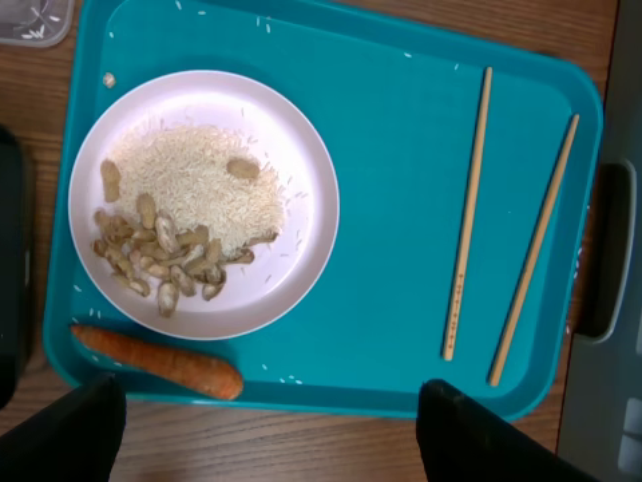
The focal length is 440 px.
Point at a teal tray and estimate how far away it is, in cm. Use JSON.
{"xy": [380, 74], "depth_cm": 33.5}
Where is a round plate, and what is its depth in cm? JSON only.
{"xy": [198, 98], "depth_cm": 30.4}
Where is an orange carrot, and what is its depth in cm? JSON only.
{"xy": [205, 374], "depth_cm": 30.3}
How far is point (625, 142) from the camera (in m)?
0.357
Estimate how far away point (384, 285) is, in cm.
35.1
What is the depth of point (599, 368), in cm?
36.6
